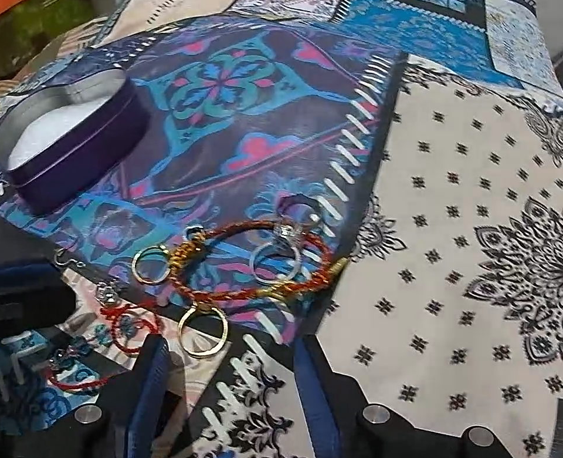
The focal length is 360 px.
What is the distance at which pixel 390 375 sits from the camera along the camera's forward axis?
0.119 metres

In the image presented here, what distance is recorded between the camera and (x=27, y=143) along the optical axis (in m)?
0.184

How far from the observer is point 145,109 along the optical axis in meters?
0.210

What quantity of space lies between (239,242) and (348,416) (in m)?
0.097

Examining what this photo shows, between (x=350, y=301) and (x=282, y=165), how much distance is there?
0.256 ft

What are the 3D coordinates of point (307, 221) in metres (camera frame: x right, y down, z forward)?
(0.012, -0.003, 0.167)

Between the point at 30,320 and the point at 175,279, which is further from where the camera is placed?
the point at 175,279

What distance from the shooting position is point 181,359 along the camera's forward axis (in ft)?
0.397

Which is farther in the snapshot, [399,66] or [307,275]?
[399,66]

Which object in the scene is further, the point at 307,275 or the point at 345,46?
the point at 345,46

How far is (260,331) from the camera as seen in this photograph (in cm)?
12.8

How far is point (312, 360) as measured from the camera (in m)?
0.101

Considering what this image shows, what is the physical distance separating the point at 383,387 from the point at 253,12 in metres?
0.506

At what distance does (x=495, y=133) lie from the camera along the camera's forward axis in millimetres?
180

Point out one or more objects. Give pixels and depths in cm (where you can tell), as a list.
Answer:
- stone (285, 232): 16.3 cm
- red-and-gold braided bracelet (250, 261)
- patchwork cloth (532, 219): 15.1 cm

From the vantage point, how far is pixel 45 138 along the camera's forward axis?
0.592 ft

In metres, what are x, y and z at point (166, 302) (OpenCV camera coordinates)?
(-0.046, 0.029, 0.139)

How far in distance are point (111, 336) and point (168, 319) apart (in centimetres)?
2.5
